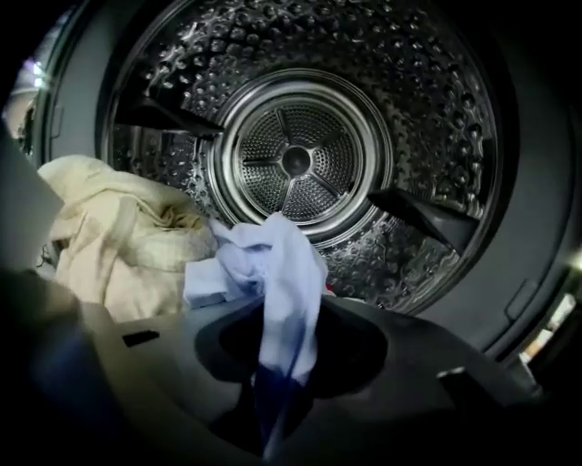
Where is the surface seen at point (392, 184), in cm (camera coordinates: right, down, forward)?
(30.0, -13.2, 35.3)

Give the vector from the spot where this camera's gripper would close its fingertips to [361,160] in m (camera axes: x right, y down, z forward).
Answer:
(0.223, -0.265, 0.277)

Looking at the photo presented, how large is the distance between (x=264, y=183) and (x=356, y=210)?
32.2cm

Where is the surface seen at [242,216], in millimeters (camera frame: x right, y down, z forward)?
(-174, -40, 453)

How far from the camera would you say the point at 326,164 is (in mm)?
412

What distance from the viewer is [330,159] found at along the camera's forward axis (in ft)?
1.327

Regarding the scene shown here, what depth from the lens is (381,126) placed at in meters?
0.312

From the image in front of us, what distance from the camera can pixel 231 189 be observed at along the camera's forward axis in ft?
1.424

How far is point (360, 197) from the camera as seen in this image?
0.414 m

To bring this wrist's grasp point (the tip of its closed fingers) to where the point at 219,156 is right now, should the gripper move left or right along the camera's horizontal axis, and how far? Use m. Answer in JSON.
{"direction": "left", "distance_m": 0.233}

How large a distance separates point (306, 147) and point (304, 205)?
0.188 m

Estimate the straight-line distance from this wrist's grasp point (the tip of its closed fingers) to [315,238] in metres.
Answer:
0.374

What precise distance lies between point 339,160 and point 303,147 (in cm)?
12.3

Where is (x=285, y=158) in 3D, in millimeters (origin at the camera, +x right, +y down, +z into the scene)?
(-23, -224, 418)

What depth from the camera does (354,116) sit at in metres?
0.329

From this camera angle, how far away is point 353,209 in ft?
1.410

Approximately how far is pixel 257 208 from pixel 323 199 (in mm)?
226

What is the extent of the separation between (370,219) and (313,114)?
1.234 ft

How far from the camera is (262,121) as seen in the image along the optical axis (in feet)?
1.213

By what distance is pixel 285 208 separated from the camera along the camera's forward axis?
469 millimetres

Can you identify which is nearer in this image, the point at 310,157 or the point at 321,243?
the point at 310,157

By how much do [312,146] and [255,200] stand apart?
0.848 feet
